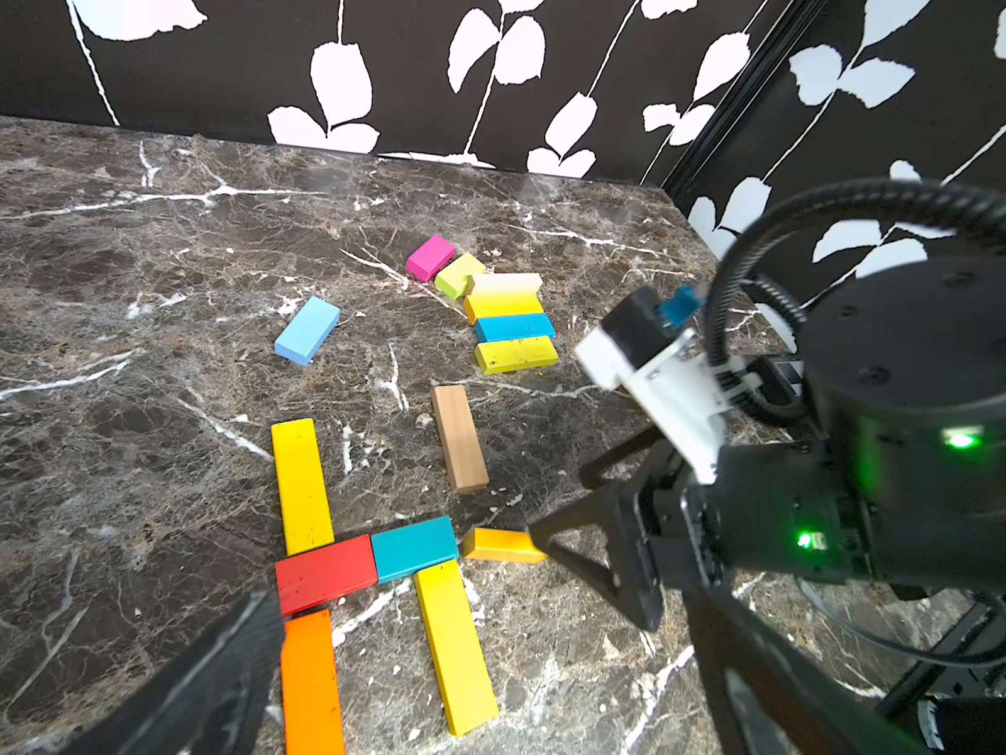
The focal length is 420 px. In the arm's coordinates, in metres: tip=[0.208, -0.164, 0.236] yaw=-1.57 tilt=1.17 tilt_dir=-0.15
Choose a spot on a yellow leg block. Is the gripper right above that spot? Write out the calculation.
Yellow leg block: pixel (530, 352)
Spot straight below the gripper: (359, 682)
Gap right in the image ≈ 0.129 m
Gap up in the image ≈ 0.271 m
Image right, in the arm's axes = (cos(yaw), sin(yaw)) = (cos(-1.57), sin(-1.57)) = (0.001, -1.000)
Image up, in the arm's axes = (-sin(yaw), cos(yaw)) = (1.000, 0.001)
Move = gap right * image right + gap up * image up = 0.129 * (0.001, -1.000) + 0.271 * (1.000, 0.001) = (0.271, -0.129) m
New position = tip + move = (0.208, -0.164) + (0.271, -0.129) = (0.479, -0.293) m
Length of the move = sqrt(0.271^2 + (-0.129)^2) = 0.300 m
Lined up (within 0.02 m)? 0.300 >= 0.02, so no
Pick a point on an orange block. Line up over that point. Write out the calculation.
Orange block: pixel (308, 654)
Spot straight below the gripper: (359, 682)
Gap right in the image ≈ -0.033 m
Gap up in the image ≈ 0.012 m
Image right, in the arm's axes = (cos(yaw), sin(yaw)) = (cos(-1.57), sin(-1.57)) = (0.001, -1.000)
Image up, in the arm's axes = (-sin(yaw), cos(yaw)) = (1.000, 0.001)
Move = gap right * image right + gap up * image up = -0.033 * (0.001, -1.000) + 0.012 * (1.000, 0.001) = (0.012, 0.033) m
New position = tip + move = (0.208, -0.164) + (0.012, 0.033) = (0.220, -0.131) m
Length of the move = sqrt(0.012^2 + 0.033^2) = 0.035 m
Lined up before moving (within 0.02 m)? 0.035 >= 0.02, so no
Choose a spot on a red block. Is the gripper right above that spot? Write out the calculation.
Red block: pixel (320, 575)
Spot straight below the gripper: (359, 682)
Gap right in the image ≈ -0.035 m
Gap up in the image ≈ 0.052 m
Image right, in the arm's axes = (cos(yaw), sin(yaw)) = (cos(-1.57), sin(-1.57)) = (0.001, -1.000)
Image up, in the arm's axes = (-sin(yaw), cos(yaw)) = (1.000, 0.001)
Move = gap right * image right + gap up * image up = -0.035 * (0.001, -1.000) + 0.052 * (1.000, 0.001) = (0.052, 0.035) m
New position = tip + move = (0.208, -0.164) + (0.052, 0.035) = (0.260, -0.129) m
Length of the move = sqrt(0.052^2 + 0.035^2) = 0.063 m
Lined up (within 0.02 m)? 0.063 >= 0.02, so no
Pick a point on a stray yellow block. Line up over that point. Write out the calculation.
Stray yellow block: pixel (467, 693)
Spot straight below the gripper: (359, 682)
Gap right in the image ≈ 0.066 m
Gap up in the image ≈ -0.005 m
Image right, in the arm's axes = (cos(yaw), sin(yaw)) = (cos(-1.57), sin(-1.57)) = (0.001, -1.000)
Image up, in the arm's axes = (-sin(yaw), cos(yaw)) = (1.000, 0.001)
Move = gap right * image right + gap up * image up = 0.066 * (0.001, -1.000) + (-0.005) * (1.000, 0.001) = (-0.005, -0.066) m
New position = tip + move = (0.208, -0.164) + (-0.005, -0.066) = (0.203, -0.230) m
Length of the move = sqrt((-0.005)^2 + (-0.066)^2) = 0.066 m
Lined up before moving (within 0.02 m)? 0.066 >= 0.02, so no
